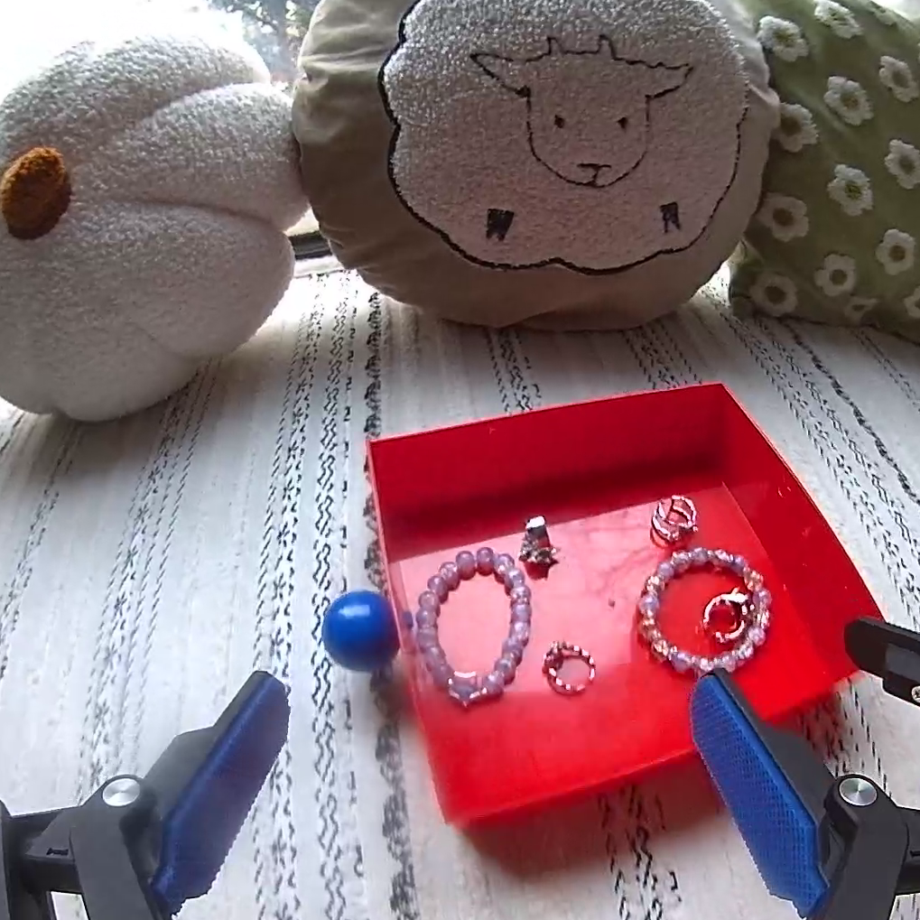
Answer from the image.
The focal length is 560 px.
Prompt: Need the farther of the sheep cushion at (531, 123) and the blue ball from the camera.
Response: sheep cushion

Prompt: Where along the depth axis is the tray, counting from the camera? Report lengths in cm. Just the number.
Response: 30

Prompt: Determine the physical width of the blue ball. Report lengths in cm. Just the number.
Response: 3

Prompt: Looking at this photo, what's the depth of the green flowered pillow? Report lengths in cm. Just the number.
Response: 33

